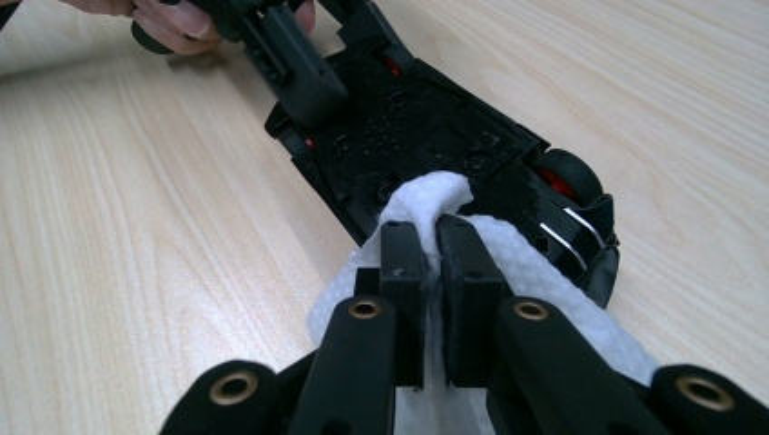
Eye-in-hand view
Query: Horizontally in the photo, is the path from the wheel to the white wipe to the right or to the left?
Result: left
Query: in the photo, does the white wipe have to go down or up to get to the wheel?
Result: up
